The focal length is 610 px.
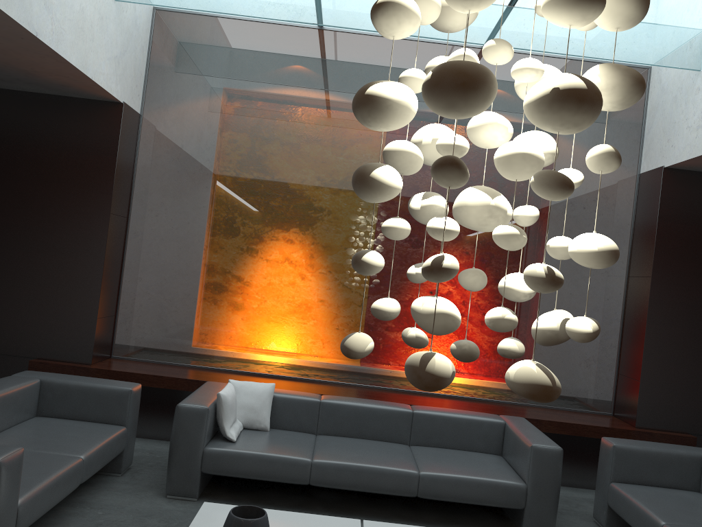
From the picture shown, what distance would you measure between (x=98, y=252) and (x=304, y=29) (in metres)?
2.93

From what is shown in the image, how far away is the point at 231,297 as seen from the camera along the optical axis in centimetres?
600

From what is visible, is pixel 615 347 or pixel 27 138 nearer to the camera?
pixel 27 138

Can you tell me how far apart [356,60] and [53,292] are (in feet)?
11.9

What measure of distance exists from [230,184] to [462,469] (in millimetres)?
3432

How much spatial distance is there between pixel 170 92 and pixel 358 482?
4124 millimetres

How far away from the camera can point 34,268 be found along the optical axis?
5.50m

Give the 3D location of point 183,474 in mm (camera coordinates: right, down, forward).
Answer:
(-1158, 1456, 4200)

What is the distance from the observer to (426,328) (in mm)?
1433

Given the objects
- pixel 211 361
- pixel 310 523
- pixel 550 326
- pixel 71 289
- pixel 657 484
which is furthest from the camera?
pixel 211 361

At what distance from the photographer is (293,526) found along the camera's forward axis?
3.64 meters

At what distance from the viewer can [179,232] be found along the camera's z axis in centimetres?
600

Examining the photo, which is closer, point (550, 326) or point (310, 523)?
point (550, 326)

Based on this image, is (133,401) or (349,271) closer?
(133,401)

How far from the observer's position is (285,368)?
5.99 meters

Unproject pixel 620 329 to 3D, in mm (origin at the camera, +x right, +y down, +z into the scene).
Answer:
(2674, 649, 6026)

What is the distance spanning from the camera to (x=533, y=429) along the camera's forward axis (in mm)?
4677

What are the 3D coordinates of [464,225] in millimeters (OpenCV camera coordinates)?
(300, -101, 1607)

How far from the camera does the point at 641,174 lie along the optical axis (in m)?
6.00

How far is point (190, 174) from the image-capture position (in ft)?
19.7

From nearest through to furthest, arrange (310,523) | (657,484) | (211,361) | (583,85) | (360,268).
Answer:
(583,85)
(360,268)
(310,523)
(657,484)
(211,361)

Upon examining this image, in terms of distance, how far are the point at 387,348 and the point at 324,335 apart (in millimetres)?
636

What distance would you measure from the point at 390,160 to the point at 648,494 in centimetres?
387
